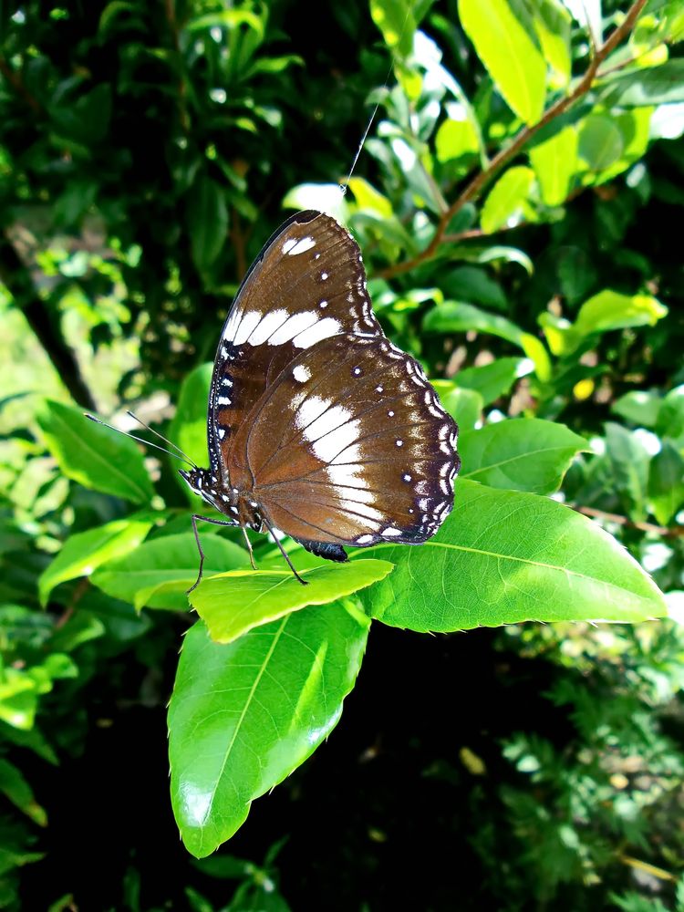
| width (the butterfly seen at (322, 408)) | 45 millimeters |
